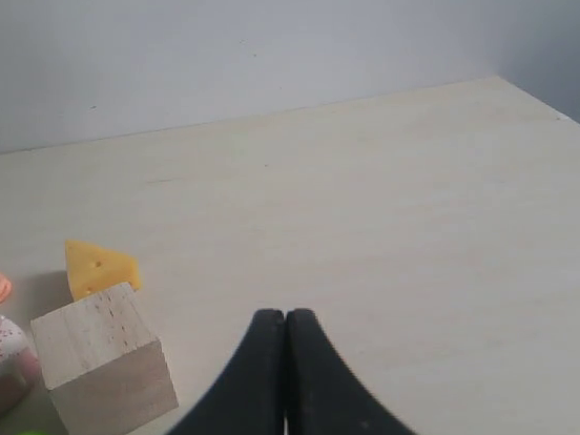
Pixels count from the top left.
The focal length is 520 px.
Q: How far is the cheese wedge at (x=99, y=269) away from point (x=511, y=126)?
A: 472 mm
Q: Given point (x=511, y=126) and the cheese wedge at (x=99, y=269), return the one farther from the camera.
A: Point (x=511, y=126)
Q: Which is nearer to us in this shot, point (x=251, y=263) or point (x=393, y=393)?
A: Point (x=393, y=393)
Q: At what distance from the camera does point (x=244, y=121) appear?
A: 676 mm
Q: Estimate the distance between the camera and point (x=336, y=77).
A: 674 mm
